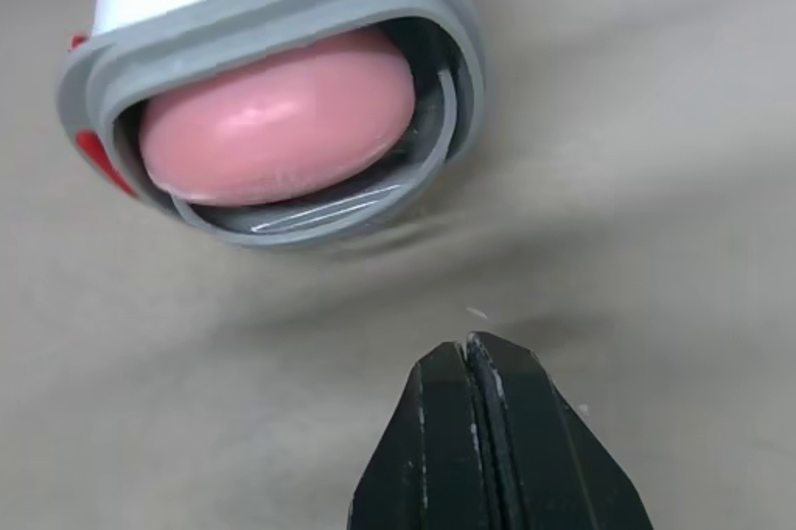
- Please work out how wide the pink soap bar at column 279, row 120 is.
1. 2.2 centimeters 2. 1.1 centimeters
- 1
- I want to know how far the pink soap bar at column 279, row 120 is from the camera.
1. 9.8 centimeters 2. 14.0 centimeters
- 1
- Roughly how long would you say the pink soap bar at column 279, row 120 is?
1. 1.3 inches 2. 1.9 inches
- 2
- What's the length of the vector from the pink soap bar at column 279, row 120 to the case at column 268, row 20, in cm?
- 1.5 centimeters
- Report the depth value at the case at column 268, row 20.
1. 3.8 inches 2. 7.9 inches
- 1
